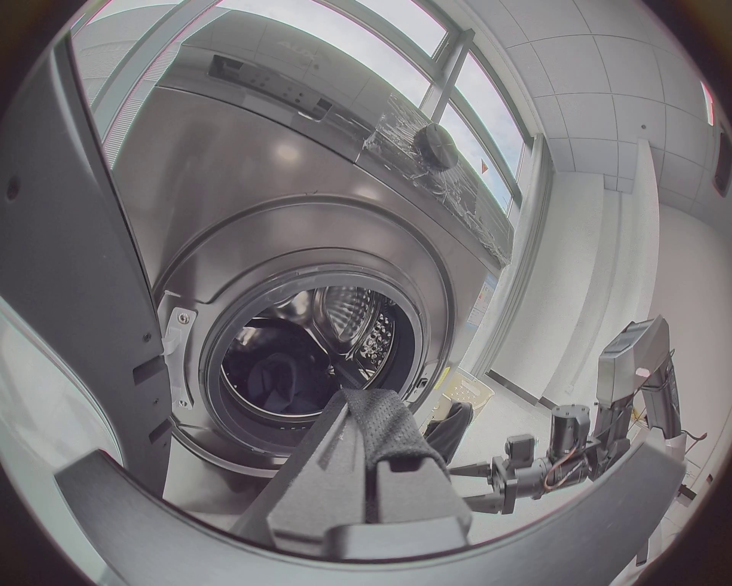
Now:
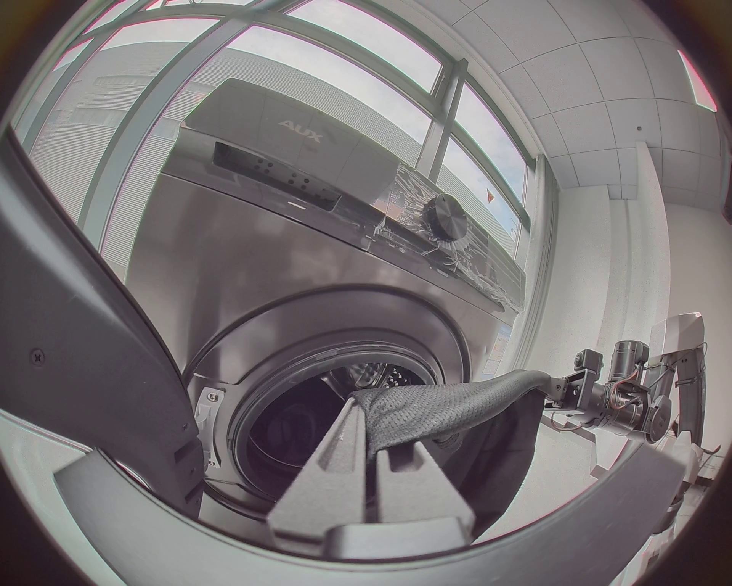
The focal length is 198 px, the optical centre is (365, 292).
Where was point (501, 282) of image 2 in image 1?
[490, 228]
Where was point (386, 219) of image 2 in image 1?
[376, 133]
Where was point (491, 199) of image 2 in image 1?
[485, 170]
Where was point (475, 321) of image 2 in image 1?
[462, 261]
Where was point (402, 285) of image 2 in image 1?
[390, 206]
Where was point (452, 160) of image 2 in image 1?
[449, 124]
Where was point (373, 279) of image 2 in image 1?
[359, 194]
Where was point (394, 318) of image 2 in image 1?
[380, 242]
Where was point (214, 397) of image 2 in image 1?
[185, 319]
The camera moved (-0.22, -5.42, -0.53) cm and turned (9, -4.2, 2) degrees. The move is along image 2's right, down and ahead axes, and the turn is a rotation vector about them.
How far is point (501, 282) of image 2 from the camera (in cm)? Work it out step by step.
Match in image 1: (490, 228)
Lens distortion: too large to triangulate
Estimated depth ≈ 29.2 cm
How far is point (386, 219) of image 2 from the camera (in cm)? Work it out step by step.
Match in image 1: (376, 133)
Lens distortion: too large to triangulate
Estimated depth ≈ 18.7 cm
